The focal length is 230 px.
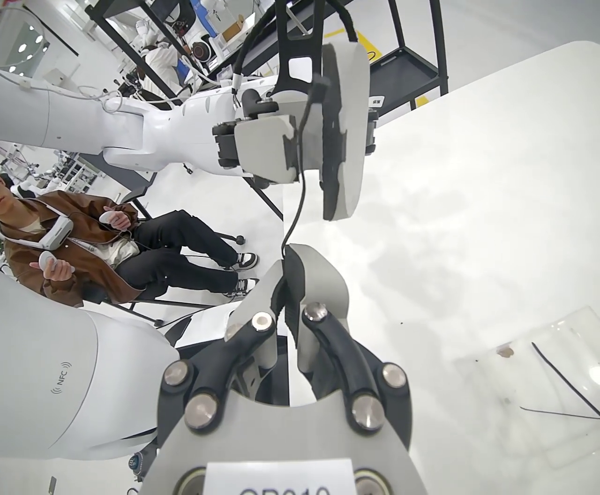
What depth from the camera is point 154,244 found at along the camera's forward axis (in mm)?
1050

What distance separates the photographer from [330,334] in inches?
3.24

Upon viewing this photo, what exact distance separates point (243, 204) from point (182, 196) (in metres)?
0.925

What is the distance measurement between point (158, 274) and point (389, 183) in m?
0.924

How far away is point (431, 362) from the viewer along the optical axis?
0.764 feet

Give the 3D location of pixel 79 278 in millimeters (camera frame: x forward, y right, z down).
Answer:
(957, -891, 108)

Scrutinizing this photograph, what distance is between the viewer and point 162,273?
3.047 feet

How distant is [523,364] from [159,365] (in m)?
0.529

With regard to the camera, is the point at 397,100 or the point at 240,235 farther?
the point at 240,235

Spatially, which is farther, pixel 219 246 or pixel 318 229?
pixel 219 246

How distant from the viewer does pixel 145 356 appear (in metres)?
0.403

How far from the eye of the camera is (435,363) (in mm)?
231

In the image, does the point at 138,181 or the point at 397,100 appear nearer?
the point at 397,100

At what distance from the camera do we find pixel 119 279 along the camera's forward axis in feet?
3.237

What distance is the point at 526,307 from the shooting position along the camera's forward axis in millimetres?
208

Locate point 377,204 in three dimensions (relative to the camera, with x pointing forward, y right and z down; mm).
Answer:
(351, 141, -73)

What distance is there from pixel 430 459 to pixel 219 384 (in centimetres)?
25.6
